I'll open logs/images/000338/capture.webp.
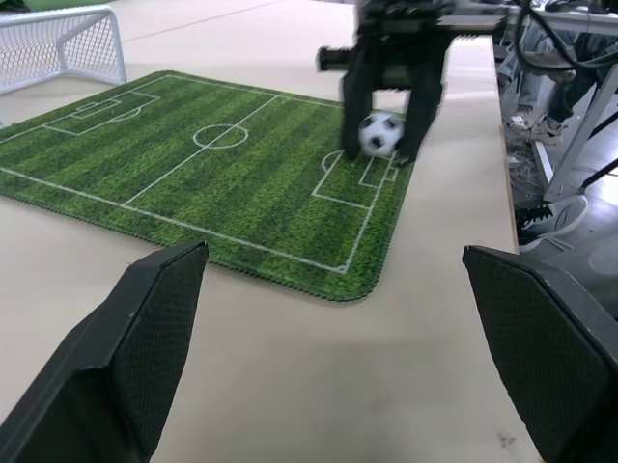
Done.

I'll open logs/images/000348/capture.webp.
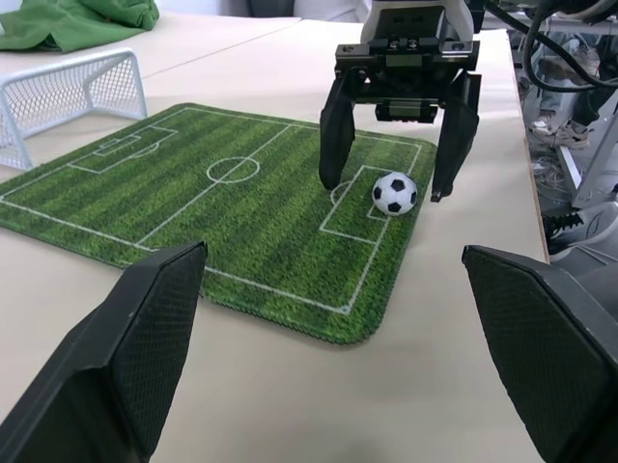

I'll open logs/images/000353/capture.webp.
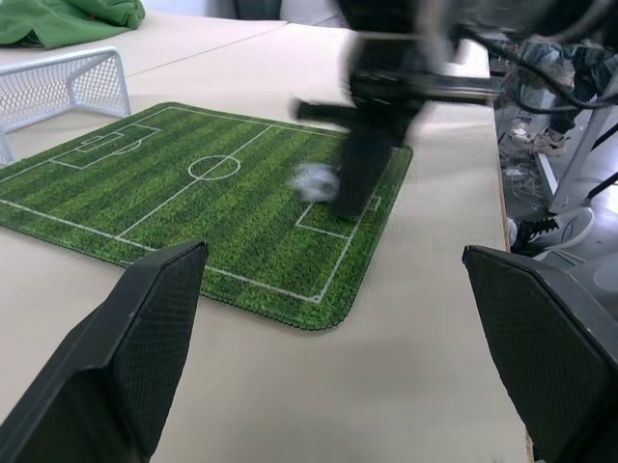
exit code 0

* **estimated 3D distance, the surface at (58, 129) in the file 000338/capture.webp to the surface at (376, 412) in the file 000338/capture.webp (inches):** 9.6
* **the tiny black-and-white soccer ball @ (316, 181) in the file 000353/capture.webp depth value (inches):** 8.4
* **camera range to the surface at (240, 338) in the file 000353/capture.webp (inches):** 5.6
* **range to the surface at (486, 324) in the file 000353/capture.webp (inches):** 3.6
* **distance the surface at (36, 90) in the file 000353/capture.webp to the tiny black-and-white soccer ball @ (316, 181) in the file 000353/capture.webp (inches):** 9.5
